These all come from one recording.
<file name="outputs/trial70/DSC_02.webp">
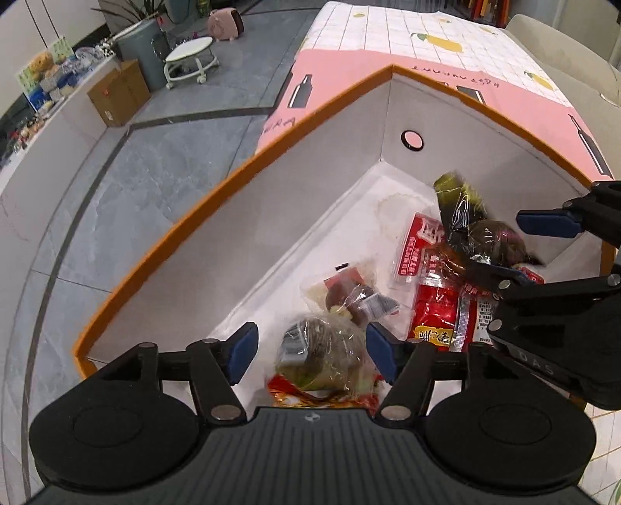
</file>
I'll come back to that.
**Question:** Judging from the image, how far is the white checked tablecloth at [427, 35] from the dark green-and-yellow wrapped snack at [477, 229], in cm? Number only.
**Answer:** 59.9

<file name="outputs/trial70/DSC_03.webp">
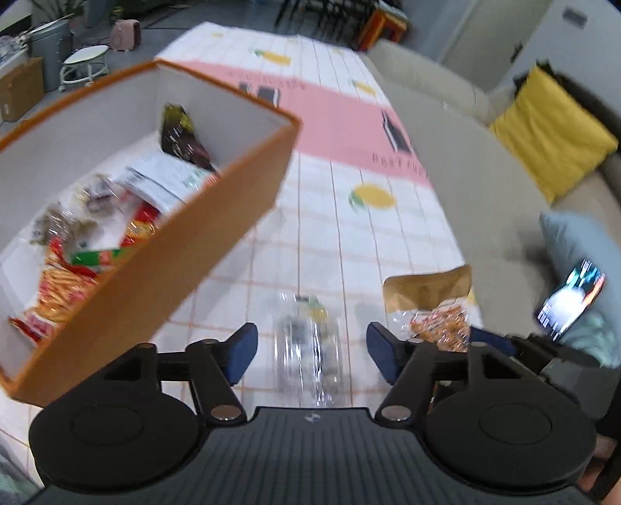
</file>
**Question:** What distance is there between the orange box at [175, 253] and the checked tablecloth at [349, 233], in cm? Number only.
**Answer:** 21.7

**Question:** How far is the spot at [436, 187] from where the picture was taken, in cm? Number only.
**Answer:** 48.8

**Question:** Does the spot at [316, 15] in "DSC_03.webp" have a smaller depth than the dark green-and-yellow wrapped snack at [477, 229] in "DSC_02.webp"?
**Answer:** no

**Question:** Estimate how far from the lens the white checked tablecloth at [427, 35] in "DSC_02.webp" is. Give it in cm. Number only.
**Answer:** 47.1

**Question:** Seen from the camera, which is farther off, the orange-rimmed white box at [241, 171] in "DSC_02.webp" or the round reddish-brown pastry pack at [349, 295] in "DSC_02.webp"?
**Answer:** round reddish-brown pastry pack

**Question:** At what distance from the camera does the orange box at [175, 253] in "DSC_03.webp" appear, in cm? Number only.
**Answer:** 16.9

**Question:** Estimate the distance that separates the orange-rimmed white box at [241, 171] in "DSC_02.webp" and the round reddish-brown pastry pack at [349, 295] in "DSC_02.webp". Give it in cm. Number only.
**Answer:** 10.0

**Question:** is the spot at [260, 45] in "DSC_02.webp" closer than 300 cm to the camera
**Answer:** yes

